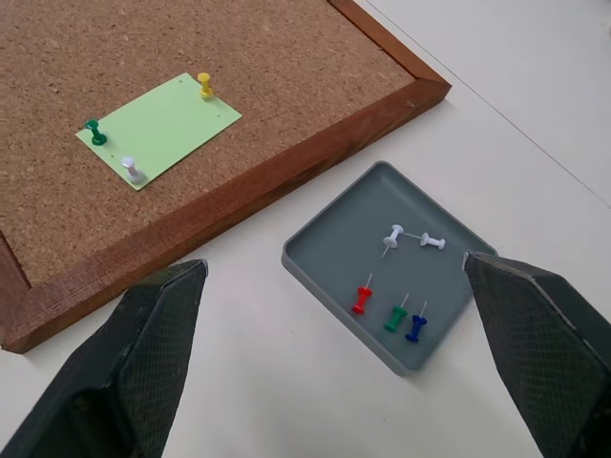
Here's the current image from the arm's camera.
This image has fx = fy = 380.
Operator: Relative to pixel column 130, row 377, how far back does the green note at column 160, row 127 sit in centimetres? Roughly is fine.
Robot: around 15 cm
Operator: Tell me if the grey tray at column 390, row 287 is nearer to the camera than 49 cm. True or false?
Robot: true
Operator: How much distance separates the camera from pixel column 413, row 410 in centimetres? Roughly is fine.
Robot: around 18 cm
Operator: What's the range from the camera to pixel column 518, row 105 in centimetres? Roughly is fine.
Robot: around 30 cm
